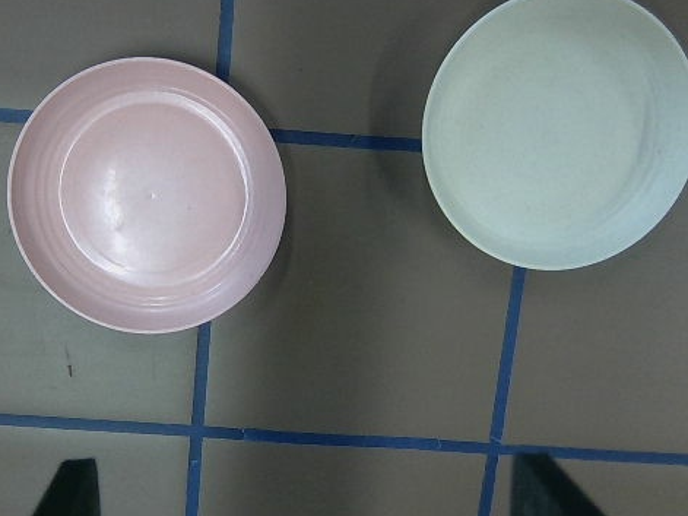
### left/right distance from the fingertips to the pale pink plate near [148, 187]
Give it in centimeters.
9.0 cm left

### In the tool frame, what's the up-or-down component of the offset to the pale pink plate near [148, 187] from the tool axis (centimeters)?
4.8 cm up

### how far do I still have to push forward to be even with the pale pink plate near [148, 187]
Give it in centimeters.
35.7 cm

